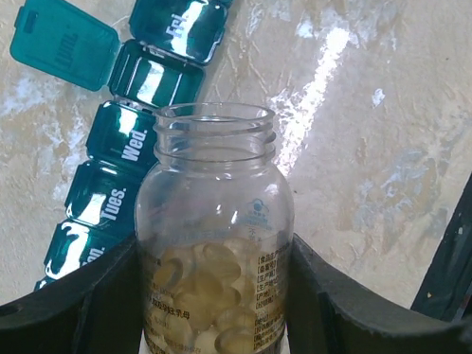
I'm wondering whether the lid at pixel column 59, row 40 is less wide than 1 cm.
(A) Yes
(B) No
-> (B)
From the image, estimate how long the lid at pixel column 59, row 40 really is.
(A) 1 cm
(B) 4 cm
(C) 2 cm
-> (B)
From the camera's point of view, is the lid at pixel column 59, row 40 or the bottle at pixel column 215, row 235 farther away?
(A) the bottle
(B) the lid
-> (B)
